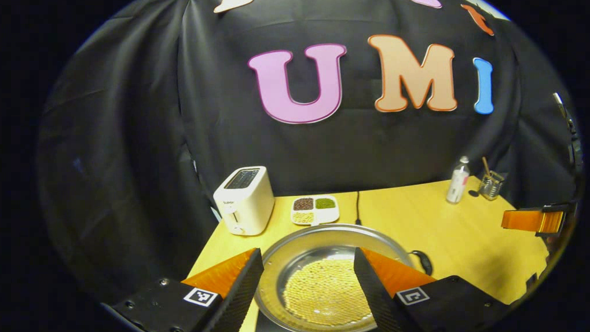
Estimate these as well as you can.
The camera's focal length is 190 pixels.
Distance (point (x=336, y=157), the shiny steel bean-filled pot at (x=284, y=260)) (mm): 428
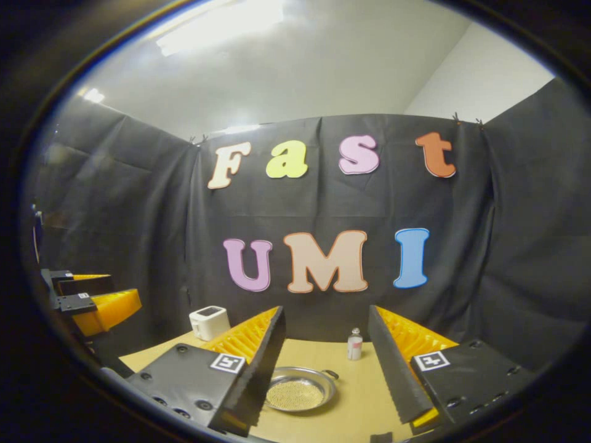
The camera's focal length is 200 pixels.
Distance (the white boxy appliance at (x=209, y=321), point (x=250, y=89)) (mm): 2138
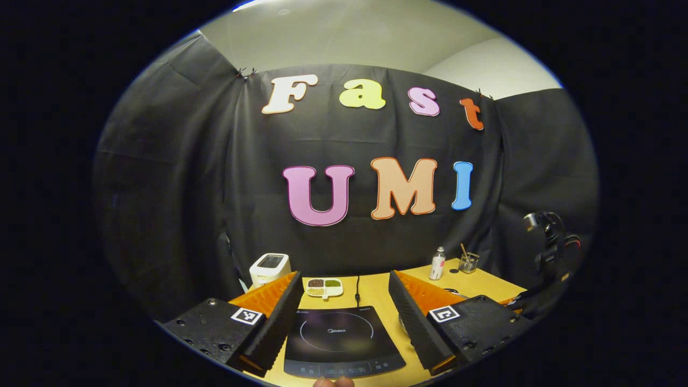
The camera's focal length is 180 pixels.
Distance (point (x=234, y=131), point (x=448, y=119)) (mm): 1134
